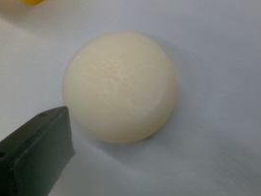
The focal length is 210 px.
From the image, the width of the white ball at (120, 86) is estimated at 6.4 cm.
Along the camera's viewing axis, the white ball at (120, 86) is 11.3 cm out.
